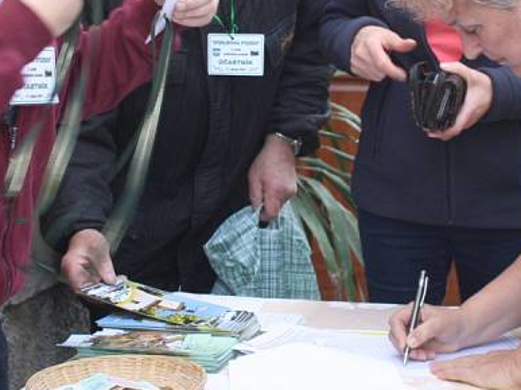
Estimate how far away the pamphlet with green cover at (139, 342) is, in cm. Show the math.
Opposite edges: (70, 336), (234, 356)
Real size ~ 29.3 cm
Size in pixels = sqrt((234 - 70)**2 + (356 - 336)**2) = 165 px
Focal length ~ 1400 px
Depth = focal length * real size / size in pixels = 1400 * 29.3 / 165 = 248.6 cm
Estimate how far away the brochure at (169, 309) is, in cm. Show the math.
Opposite edges: (82, 288), (257, 331)
Real size ~ 34.6 cm
Size in pixels = sqrt((257 - 82)**2 + (331 - 288)**2) = 180 px
Depth = focal length * real size / size in pixels = 1400 * 34.6 / 180 = 269.1 cm
